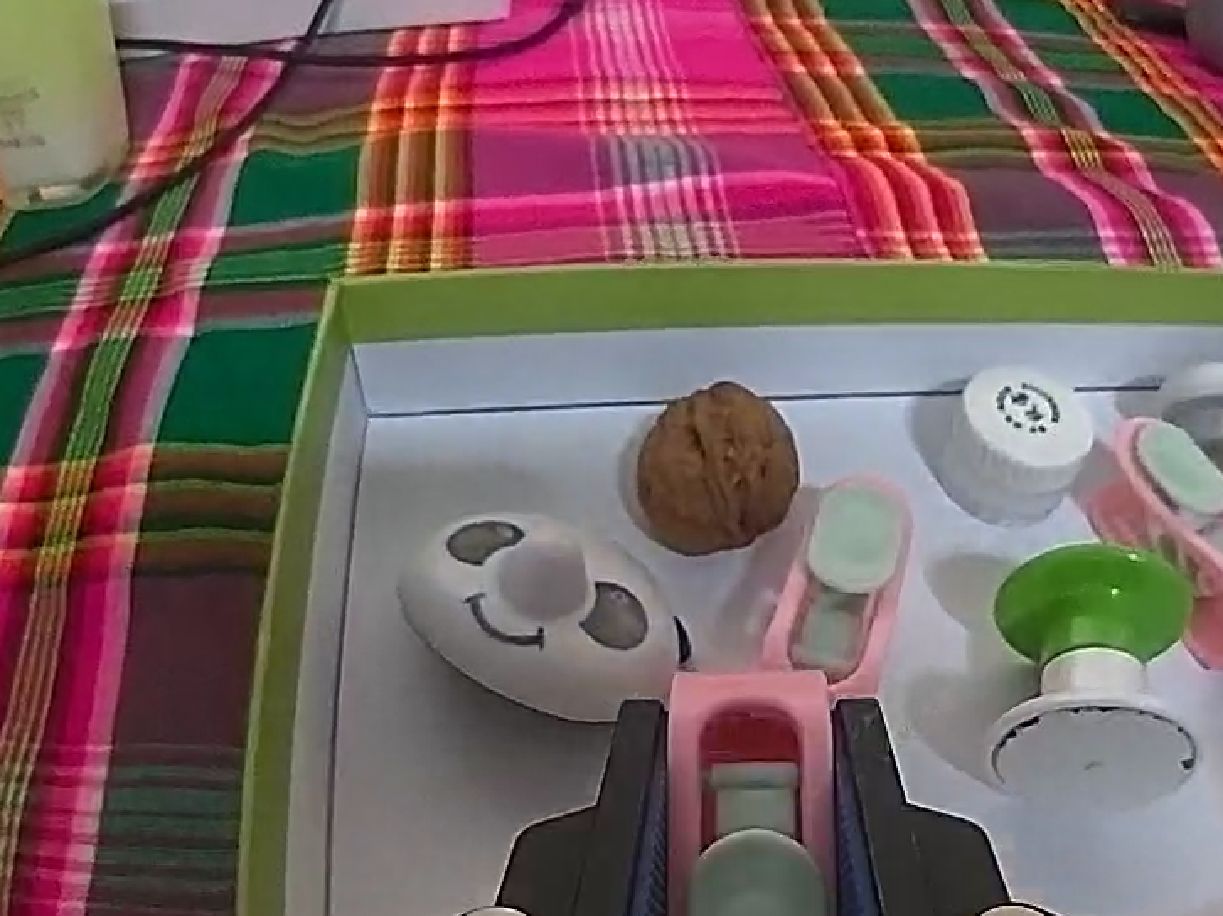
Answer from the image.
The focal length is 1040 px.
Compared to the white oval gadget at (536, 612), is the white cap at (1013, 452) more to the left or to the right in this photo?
right
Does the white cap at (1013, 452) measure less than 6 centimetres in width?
yes
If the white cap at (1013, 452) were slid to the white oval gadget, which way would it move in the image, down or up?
down
